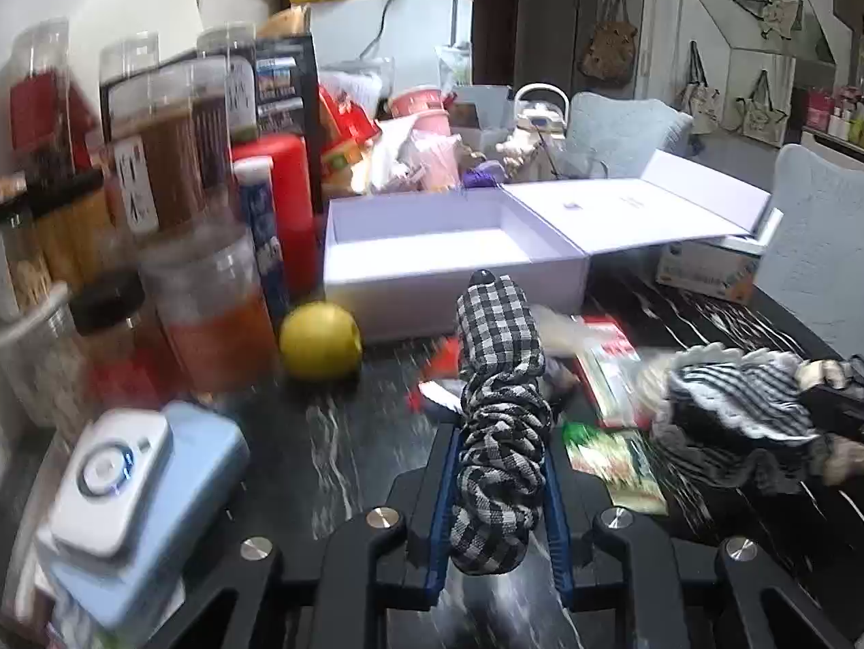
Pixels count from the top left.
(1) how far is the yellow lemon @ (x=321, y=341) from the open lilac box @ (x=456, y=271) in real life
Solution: ~11.8 cm
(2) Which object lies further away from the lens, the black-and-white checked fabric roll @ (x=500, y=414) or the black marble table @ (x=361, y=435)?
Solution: The black marble table, I'd say.
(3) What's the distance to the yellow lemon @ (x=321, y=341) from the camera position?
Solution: 26.0 cm, roughly.
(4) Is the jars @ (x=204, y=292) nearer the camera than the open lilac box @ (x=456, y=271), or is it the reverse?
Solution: The jars sits closer.
